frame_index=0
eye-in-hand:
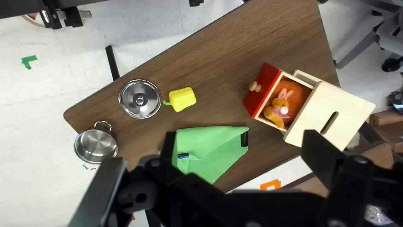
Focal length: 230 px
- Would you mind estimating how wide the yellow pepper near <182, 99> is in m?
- Approximately 0.049 m.
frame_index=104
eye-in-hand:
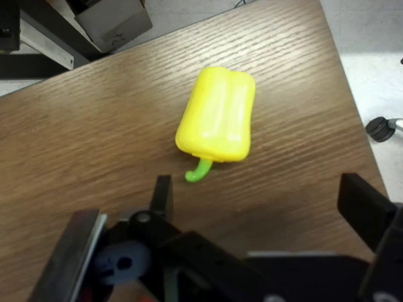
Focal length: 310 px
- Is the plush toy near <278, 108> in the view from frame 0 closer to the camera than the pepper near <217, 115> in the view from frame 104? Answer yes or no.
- No.
